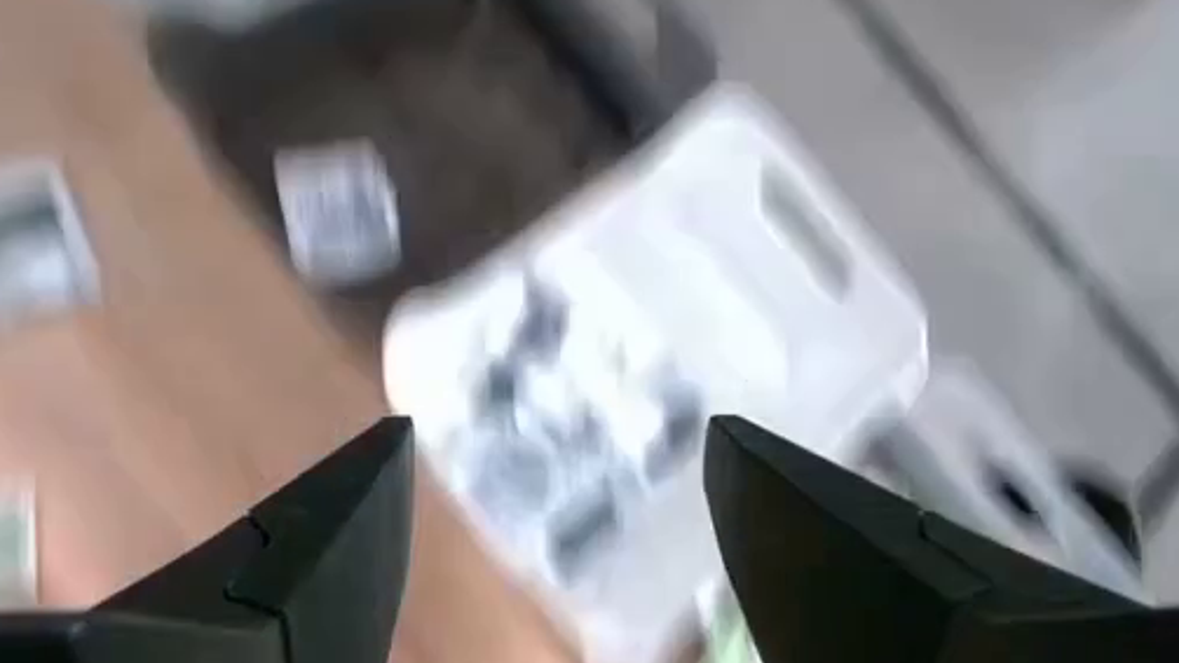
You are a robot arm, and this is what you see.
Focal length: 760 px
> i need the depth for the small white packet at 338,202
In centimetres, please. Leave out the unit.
33.6
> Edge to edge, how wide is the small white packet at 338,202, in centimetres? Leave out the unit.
4.8
